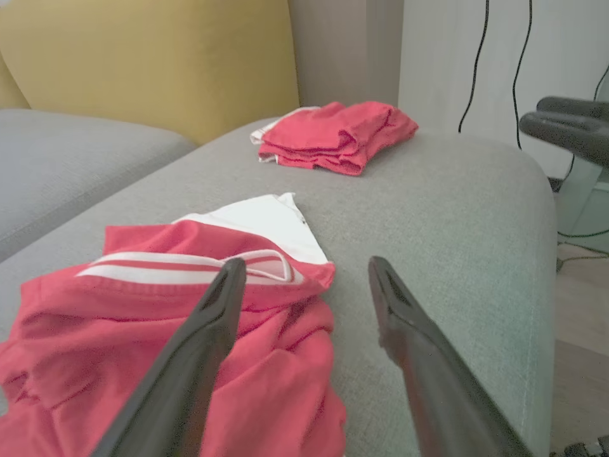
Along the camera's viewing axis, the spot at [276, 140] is 15.8 in out.
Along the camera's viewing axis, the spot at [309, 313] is 7.0 in out.
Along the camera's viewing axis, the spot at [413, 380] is 2.6 in out.
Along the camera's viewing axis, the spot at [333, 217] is 11.8 in out.
